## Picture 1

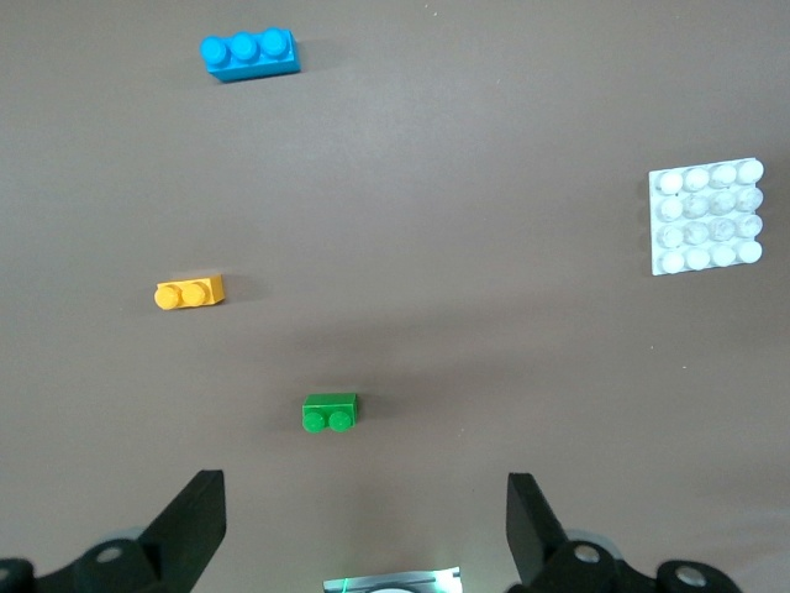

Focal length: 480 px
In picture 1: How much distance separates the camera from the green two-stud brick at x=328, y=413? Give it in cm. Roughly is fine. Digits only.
58
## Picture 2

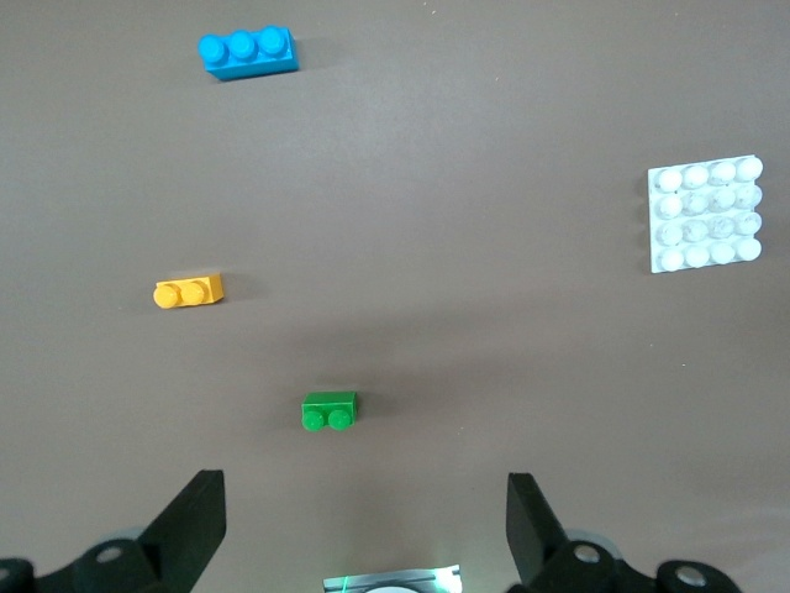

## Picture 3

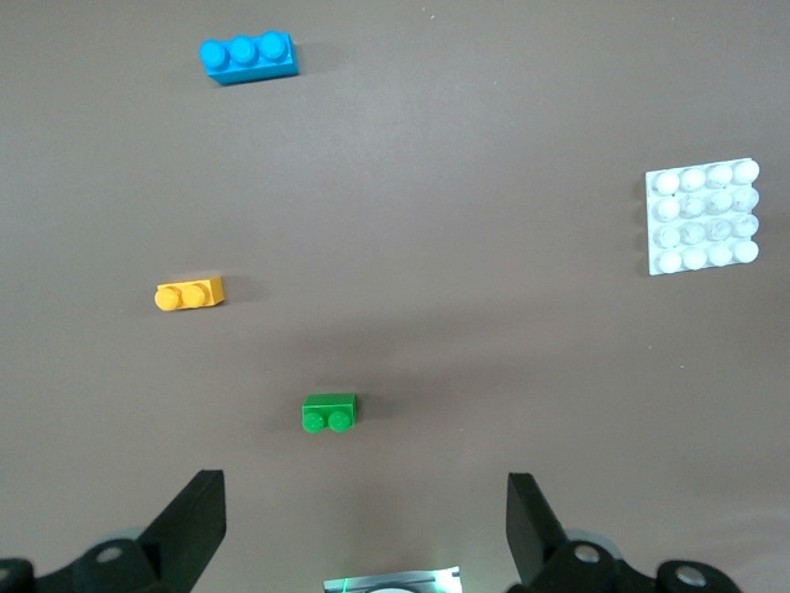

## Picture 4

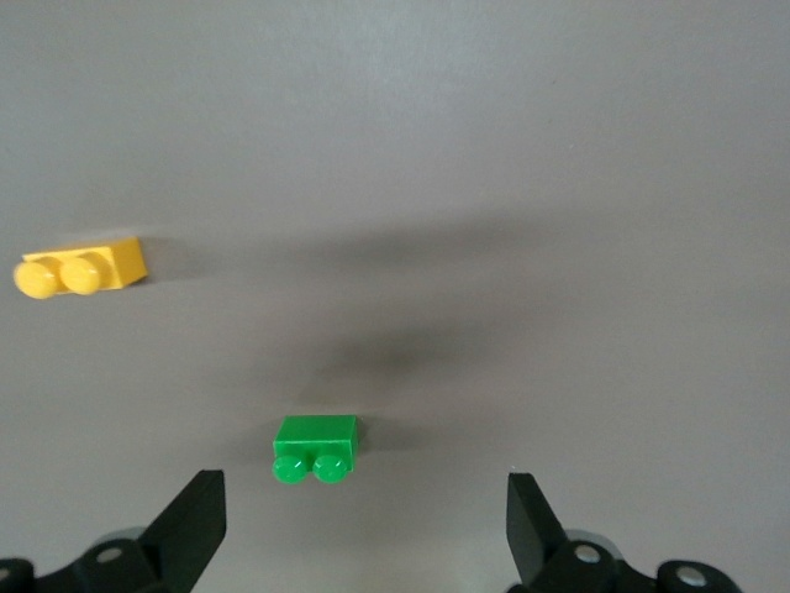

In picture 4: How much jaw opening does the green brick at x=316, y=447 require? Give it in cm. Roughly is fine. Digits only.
7
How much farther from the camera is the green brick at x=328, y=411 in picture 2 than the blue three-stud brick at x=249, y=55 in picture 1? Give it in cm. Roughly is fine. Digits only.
8
